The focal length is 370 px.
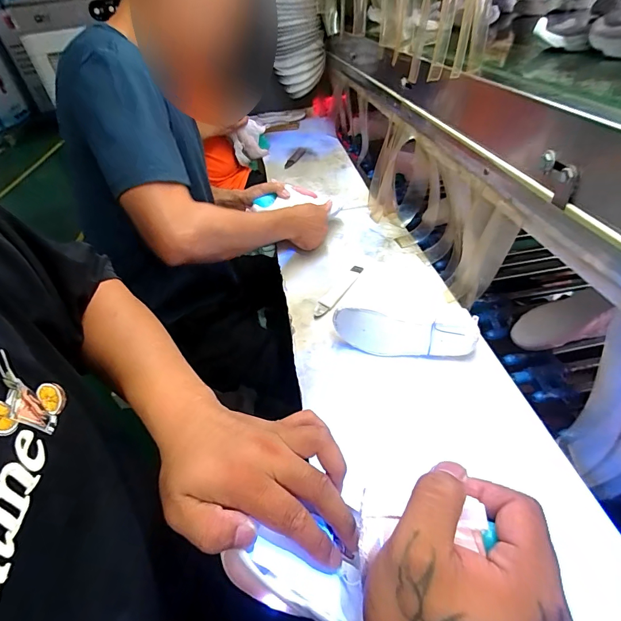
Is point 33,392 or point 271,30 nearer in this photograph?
point 33,392

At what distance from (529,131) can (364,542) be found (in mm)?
868

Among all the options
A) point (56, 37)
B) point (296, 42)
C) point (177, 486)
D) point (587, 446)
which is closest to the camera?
point (177, 486)

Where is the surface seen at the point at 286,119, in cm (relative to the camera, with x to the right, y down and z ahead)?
(-11.1, -86.6, 170.1)

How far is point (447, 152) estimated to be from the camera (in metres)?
0.63

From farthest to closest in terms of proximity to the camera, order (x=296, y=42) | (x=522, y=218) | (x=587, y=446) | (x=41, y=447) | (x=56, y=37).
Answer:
(x=56, y=37)
(x=296, y=42)
(x=522, y=218)
(x=587, y=446)
(x=41, y=447)

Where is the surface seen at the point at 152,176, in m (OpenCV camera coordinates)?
(-0.229, -0.194, 0.541)

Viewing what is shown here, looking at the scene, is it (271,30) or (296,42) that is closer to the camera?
(271,30)

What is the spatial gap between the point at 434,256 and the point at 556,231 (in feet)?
1.10

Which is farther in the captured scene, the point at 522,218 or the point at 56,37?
the point at 56,37

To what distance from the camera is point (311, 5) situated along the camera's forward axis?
1.29m

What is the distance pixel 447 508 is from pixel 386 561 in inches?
1.54

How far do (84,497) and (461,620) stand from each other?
0.24 meters

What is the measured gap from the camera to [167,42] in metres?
1.63

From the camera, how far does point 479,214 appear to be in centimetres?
56.5

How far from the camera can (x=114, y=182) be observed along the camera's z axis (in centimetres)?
55.1

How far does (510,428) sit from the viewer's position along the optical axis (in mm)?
478

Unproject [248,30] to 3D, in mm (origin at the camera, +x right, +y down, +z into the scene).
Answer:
(-228, -1024, 1370)

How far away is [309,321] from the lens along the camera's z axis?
0.65 m

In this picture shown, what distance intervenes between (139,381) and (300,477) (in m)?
0.16

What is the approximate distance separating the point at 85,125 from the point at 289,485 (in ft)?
1.86

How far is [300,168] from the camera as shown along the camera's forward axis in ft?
4.09

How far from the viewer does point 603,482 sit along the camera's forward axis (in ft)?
1.31
